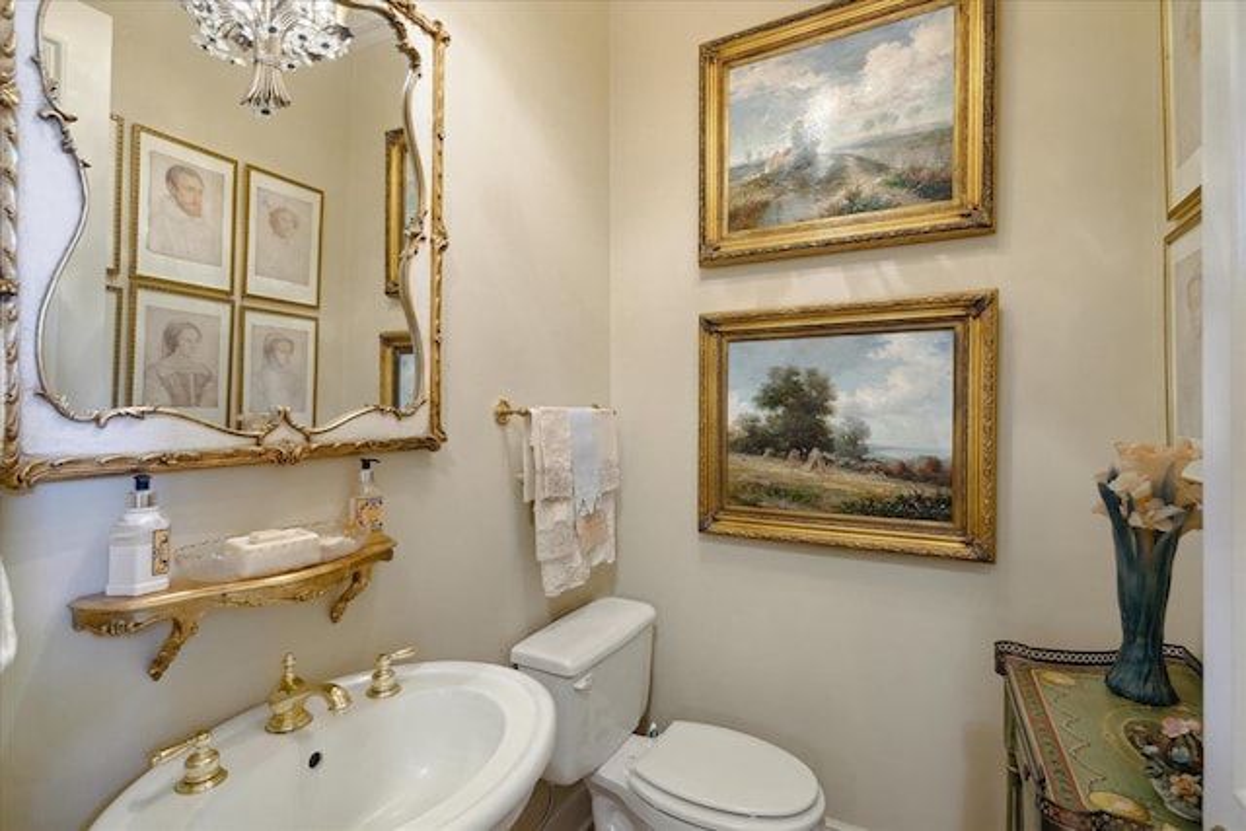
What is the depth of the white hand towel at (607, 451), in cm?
178.9
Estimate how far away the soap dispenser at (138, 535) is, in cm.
80.5
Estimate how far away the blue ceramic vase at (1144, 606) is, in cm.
101.2
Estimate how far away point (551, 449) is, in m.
1.546
